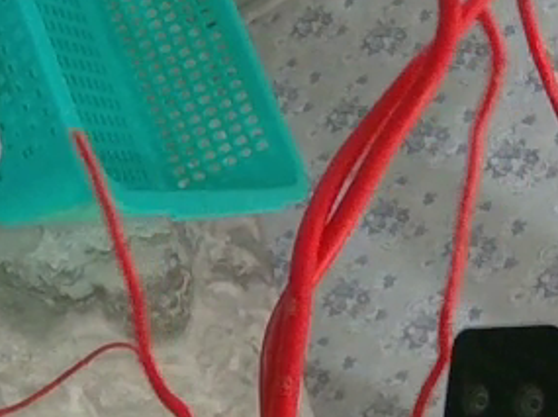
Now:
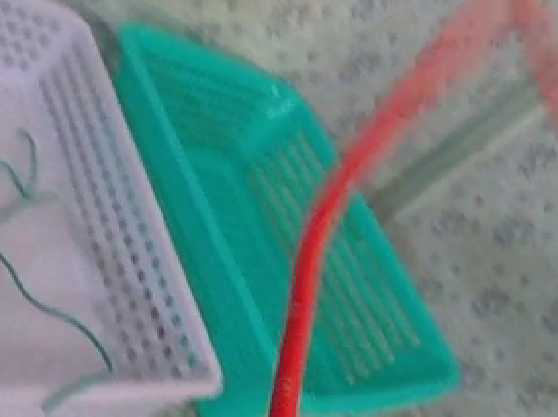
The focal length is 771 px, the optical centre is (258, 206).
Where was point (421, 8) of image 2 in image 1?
out of view
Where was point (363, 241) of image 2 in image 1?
[212, 20]
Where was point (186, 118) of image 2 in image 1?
out of view
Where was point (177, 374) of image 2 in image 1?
out of view
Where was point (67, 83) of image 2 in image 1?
out of view
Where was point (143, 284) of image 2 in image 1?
out of view
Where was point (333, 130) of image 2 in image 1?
out of view
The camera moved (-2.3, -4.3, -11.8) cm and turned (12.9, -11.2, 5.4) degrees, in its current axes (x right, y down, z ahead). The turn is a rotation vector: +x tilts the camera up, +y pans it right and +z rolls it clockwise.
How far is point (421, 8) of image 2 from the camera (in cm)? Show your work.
Match in image 1: out of view, so can't triangulate
Estimated depth ≈ 77.8 cm
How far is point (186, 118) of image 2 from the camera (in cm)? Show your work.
Match in image 1: out of view, so can't triangulate
Estimated depth ≈ 73.8 cm
